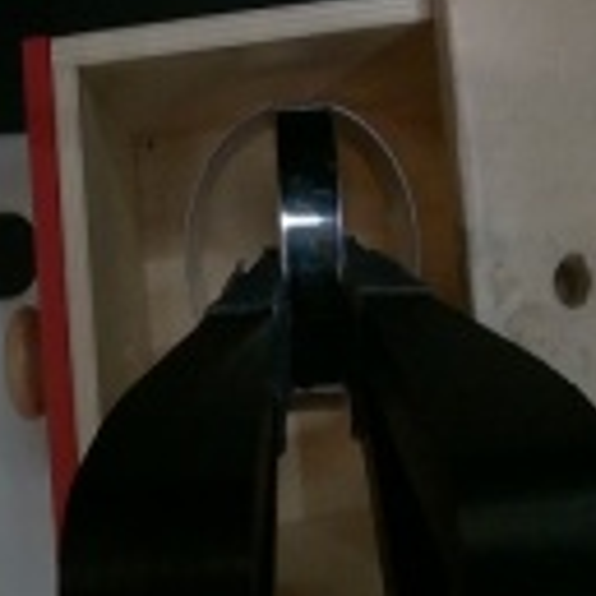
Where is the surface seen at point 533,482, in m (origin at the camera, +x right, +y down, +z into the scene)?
(0.024, 0.014, 0.076)

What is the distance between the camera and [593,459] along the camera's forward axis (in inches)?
3.03

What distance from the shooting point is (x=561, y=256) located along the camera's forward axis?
153 millimetres

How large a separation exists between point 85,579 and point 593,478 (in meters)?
0.051

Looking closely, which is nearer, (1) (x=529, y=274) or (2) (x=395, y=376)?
(2) (x=395, y=376)

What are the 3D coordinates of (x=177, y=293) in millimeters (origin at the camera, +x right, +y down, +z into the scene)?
(-38, -1, 231)

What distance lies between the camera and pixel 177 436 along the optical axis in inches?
3.26

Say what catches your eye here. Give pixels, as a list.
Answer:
- round metal cutter (307, 196)

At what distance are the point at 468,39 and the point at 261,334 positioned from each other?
77 millimetres

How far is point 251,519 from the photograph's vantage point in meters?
0.074

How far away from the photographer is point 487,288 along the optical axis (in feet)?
0.494

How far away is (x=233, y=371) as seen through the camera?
9.5cm

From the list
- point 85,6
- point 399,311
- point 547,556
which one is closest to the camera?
point 547,556

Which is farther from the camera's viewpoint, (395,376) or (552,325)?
(552,325)

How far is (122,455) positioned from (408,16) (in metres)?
0.111

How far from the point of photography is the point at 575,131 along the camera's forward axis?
0.154 meters

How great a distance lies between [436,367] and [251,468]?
0.094 feet

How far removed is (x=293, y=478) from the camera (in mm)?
243
